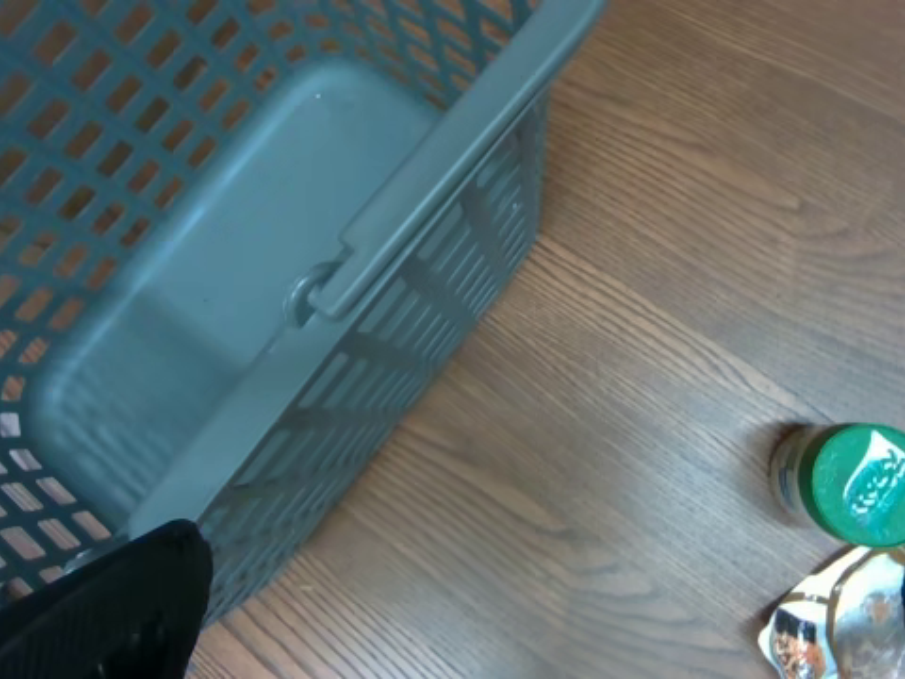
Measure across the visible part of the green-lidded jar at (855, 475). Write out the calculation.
Physical span ≈ 6.1 cm
Endpoints: (855, 425), (855, 542)
Apparent span = 542 - 425 = 117 px
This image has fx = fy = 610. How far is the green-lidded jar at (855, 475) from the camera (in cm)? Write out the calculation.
Distance from the camera = focal length * physical span / apparent span = 610 * 6.1 / 117 = 31.8 cm
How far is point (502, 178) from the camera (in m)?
0.271
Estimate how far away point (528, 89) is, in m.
0.207
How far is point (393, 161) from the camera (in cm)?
44.1
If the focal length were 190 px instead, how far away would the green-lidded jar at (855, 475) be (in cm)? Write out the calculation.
Distance from the camera = focal length * physical span / apparent span = 190 * 6.1 / 117 = 9.9 cm
